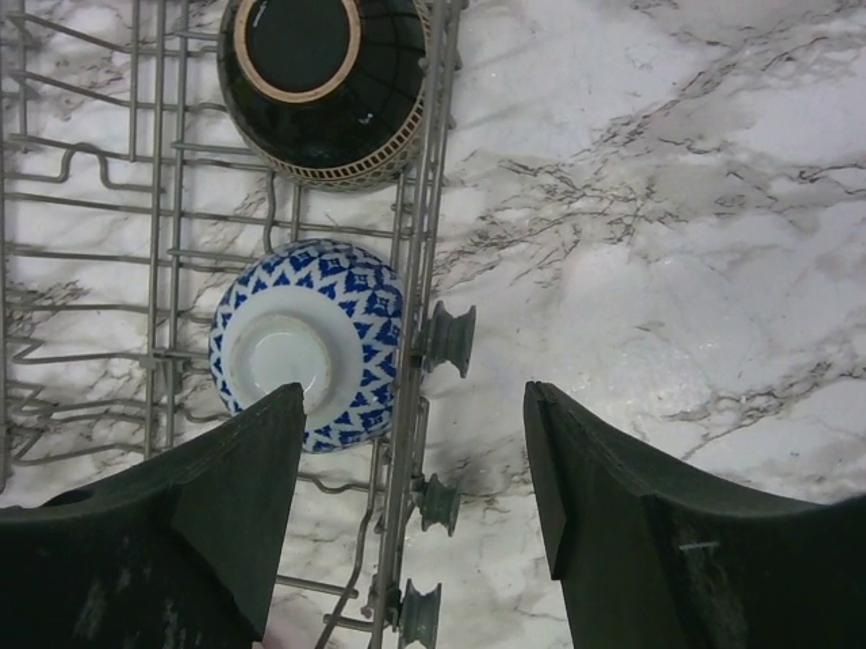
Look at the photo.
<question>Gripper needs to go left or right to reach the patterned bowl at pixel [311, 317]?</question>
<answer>left</answer>
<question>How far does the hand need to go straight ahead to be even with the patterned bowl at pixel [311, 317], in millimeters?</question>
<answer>76 mm</answer>
